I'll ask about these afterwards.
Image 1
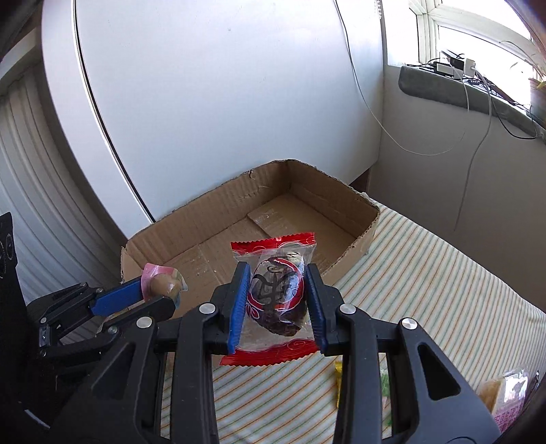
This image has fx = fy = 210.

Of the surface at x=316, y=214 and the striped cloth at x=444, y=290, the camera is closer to the striped cloth at x=444, y=290.
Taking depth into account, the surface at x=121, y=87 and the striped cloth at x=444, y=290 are 15.8 inches apart.
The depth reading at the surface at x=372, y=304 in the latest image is 7.2 inches.
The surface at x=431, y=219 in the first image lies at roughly 20.1 inches from the camera.
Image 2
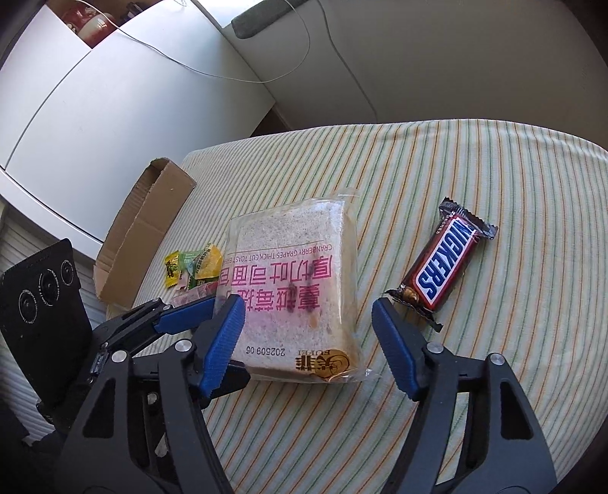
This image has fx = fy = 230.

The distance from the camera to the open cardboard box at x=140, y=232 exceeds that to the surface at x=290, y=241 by 5.8 inches.
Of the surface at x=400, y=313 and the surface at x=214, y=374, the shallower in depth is the surface at x=214, y=374.
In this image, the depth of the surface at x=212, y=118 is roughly 20.1 inches.
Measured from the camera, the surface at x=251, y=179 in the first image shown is 11.1 inches away.
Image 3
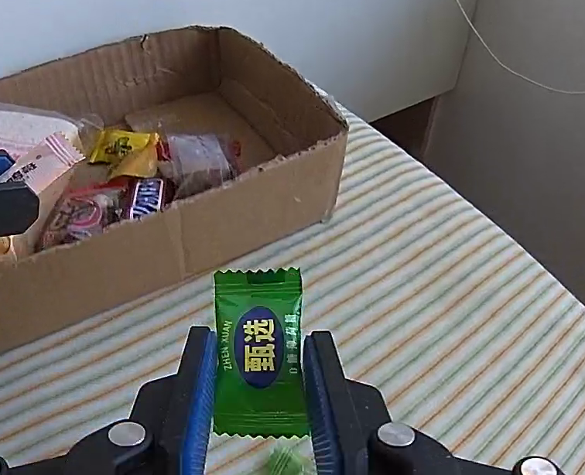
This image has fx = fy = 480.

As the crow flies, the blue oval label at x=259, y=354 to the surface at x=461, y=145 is 25.5 inches.
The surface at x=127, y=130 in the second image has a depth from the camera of 13.7 inches.
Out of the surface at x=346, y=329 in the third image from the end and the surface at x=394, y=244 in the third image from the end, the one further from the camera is the surface at x=394, y=244 in the third image from the end.
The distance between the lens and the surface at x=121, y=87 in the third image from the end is 5.3 inches.
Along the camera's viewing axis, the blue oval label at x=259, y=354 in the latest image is 4.6 inches out.
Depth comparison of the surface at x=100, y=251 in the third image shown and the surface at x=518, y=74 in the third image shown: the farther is the surface at x=518, y=74 in the third image shown.
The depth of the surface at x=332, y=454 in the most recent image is 3.1 inches.
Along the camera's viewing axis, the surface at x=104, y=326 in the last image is 8.6 inches out.
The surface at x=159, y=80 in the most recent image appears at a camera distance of 12.9 inches.
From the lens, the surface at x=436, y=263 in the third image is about 10.4 inches away.
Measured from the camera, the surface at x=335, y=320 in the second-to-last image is 4.1 inches away.
